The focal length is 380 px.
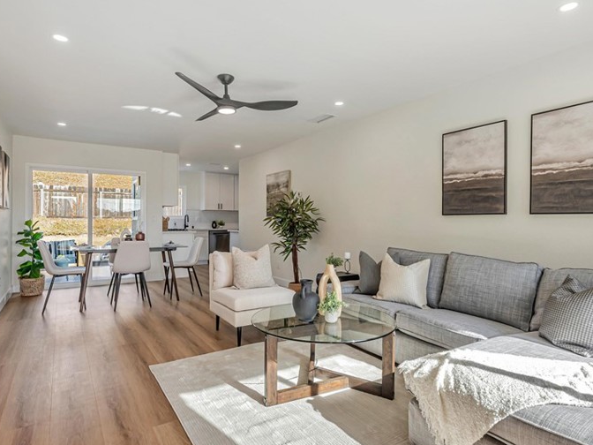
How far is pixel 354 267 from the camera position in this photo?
16.8ft

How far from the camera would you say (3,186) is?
4.80 metres

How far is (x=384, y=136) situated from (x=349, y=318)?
258cm

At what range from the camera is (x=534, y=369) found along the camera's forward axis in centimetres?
188

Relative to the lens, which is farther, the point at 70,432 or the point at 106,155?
the point at 106,155

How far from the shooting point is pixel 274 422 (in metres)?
2.22

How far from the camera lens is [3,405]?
7.89 feet

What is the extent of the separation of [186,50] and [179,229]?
23.1ft

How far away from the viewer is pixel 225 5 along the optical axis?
2.34m

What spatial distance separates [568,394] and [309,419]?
1.33 m

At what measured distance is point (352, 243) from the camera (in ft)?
16.8

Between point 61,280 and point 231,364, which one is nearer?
point 231,364

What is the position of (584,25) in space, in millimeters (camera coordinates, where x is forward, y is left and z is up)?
(2579, -1991, 1365)

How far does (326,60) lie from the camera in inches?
125

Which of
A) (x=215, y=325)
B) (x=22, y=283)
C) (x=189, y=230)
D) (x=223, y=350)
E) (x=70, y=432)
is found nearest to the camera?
(x=70, y=432)

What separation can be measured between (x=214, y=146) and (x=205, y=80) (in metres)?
3.22

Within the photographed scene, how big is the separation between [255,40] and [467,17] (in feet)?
4.84

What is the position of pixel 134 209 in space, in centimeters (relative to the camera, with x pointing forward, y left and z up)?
(718, 309, 25)

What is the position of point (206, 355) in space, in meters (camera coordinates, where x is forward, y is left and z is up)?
(3.28, 0.78, -1.15)

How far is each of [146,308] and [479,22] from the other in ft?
15.7

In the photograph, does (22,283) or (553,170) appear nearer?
(553,170)

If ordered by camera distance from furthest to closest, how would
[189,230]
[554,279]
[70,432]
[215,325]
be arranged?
[189,230], [215,325], [554,279], [70,432]

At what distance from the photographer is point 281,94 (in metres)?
4.01
